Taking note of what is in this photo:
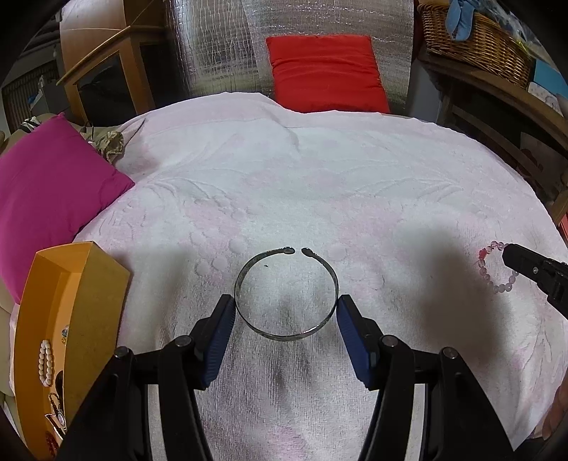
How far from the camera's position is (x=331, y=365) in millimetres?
142

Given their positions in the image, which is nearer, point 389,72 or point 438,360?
point 438,360

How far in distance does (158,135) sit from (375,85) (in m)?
0.709

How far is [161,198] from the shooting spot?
0.951ft

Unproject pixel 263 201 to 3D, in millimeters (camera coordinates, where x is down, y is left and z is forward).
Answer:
(-51, 23, 260)

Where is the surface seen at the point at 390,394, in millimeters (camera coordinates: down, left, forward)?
(47, -33, 50)

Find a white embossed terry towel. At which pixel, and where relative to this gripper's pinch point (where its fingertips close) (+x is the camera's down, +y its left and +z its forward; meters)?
[319,177], offset (-0.123, -0.049, 0.151)

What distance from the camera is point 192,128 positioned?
0.418 m

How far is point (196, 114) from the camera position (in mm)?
431

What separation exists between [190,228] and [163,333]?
0.416 feet

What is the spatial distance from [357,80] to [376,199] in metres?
0.619

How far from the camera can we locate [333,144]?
0.352m

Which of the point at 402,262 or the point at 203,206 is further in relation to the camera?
the point at 203,206

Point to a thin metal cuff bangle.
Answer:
[248,276]

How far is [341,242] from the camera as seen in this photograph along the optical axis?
0.694 feet

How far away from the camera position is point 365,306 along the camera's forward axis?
0.551 feet

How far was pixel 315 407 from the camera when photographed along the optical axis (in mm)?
121

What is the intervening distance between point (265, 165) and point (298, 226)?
0.143 m

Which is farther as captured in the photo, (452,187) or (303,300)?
(452,187)
